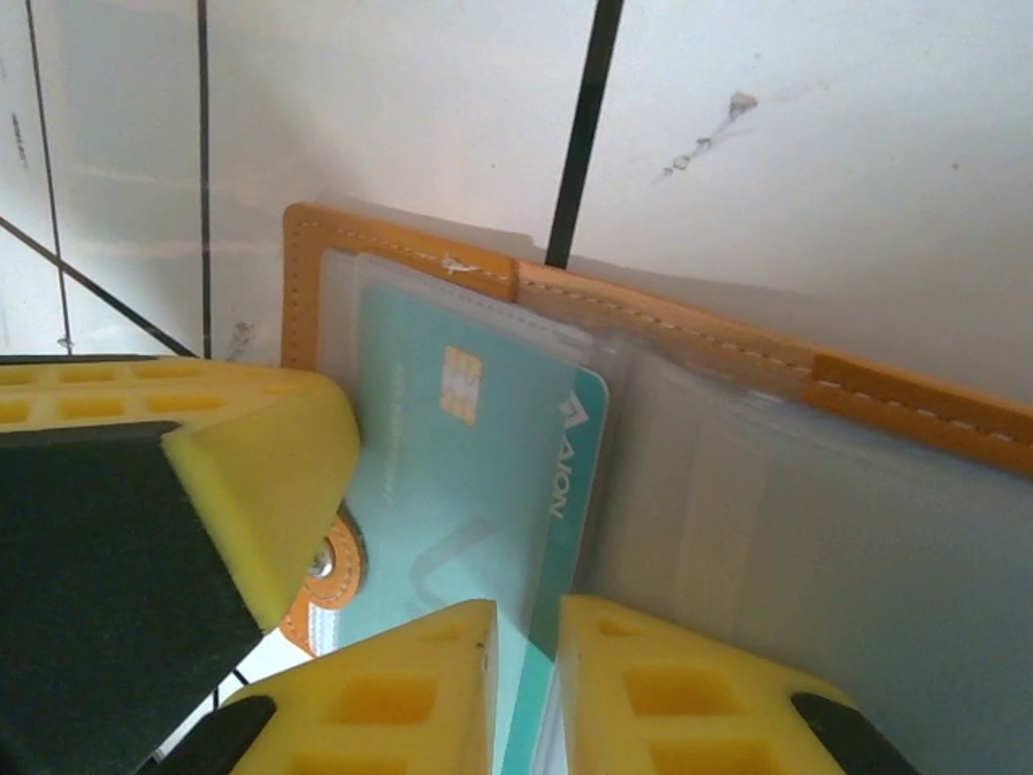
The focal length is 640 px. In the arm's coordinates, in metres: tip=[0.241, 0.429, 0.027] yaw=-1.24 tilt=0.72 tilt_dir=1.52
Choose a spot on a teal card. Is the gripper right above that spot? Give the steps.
Teal card: pixel (468, 485)
Where the gripper would land: (551, 614)
Offset right in the picture ≈ -0.016 m
Offset up in the picture ≈ 0.017 m
Picture right, in the arm's axes = (cos(yaw), sin(yaw)) = (cos(-1.24), sin(-1.24)) = (0.325, -0.946)
Picture up, in the arm's axes = (-sin(yaw), cos(yaw)) = (0.946, 0.325)
Move = offset right · picture right + offset up · picture up = -0.016 · (0.325, -0.946) + 0.017 · (0.946, 0.325) = (0.011, 0.021) m
Target = tip + move = (0.241, 0.429) + (0.011, 0.021) = (0.252, 0.450) m
Distance to move = √(0.011² + 0.021²) = 0.024 m
Lined up (within 0.02 m)? 0.024 ≥ 0.02, so no
